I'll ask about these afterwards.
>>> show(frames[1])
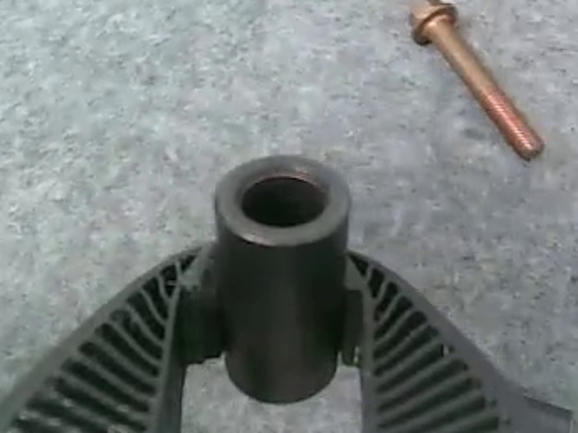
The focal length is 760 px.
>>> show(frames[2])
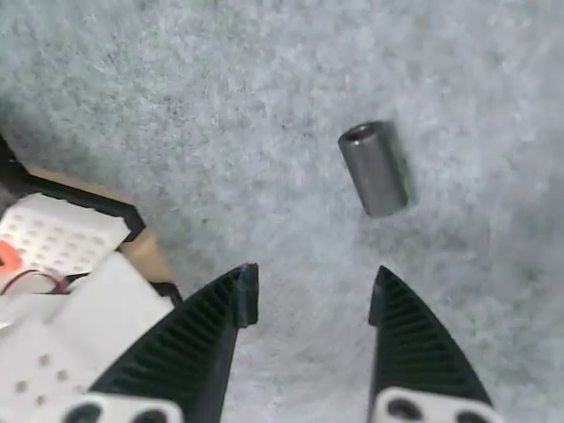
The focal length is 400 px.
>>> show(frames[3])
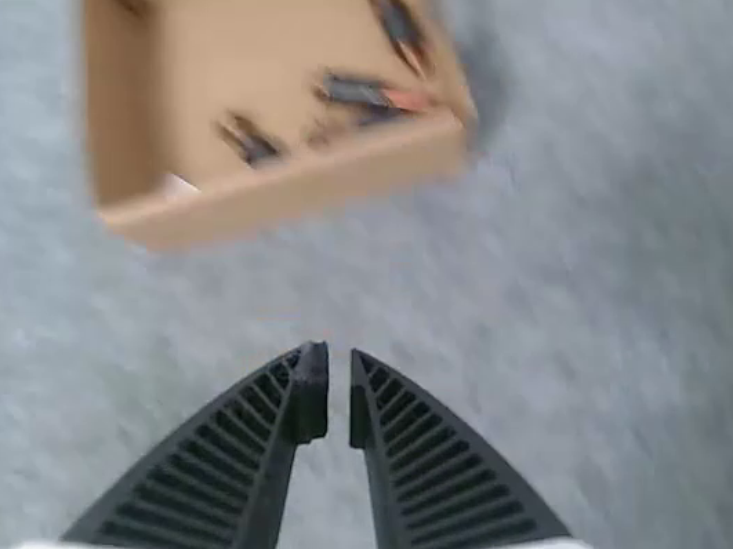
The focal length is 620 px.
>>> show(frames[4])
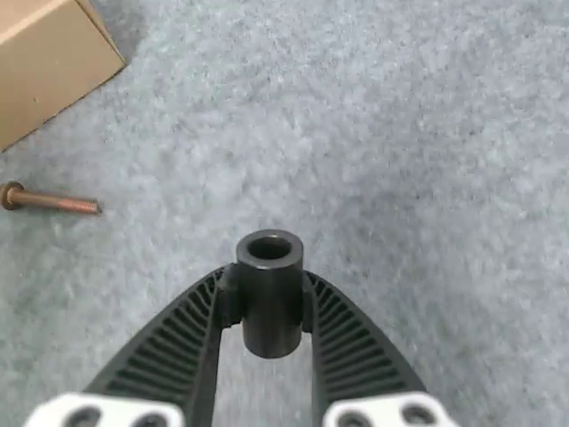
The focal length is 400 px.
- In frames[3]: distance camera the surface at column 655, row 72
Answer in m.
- 0.343 meters
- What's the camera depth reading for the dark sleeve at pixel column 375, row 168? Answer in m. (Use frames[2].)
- 0.153 meters
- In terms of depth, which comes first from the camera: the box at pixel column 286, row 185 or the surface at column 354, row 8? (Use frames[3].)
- the box at pixel column 286, row 185
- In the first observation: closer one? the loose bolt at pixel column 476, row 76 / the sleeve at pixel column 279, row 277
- the sleeve
